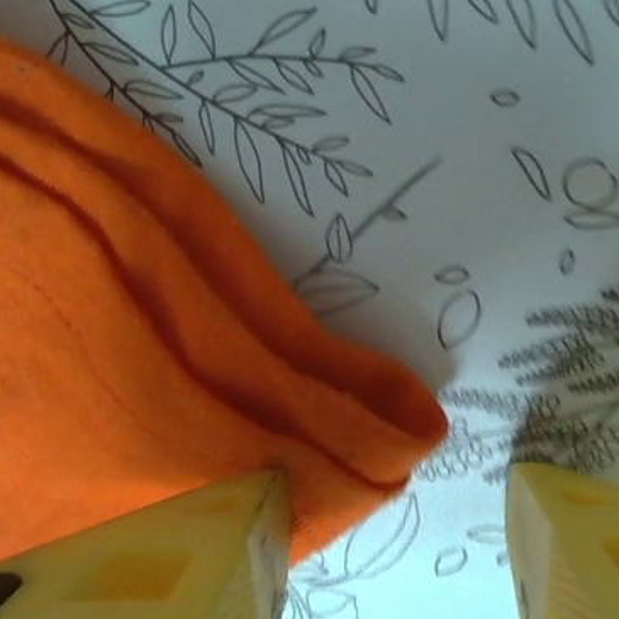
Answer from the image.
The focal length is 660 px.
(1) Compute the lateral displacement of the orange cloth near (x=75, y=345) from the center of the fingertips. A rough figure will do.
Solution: left 0.04 m
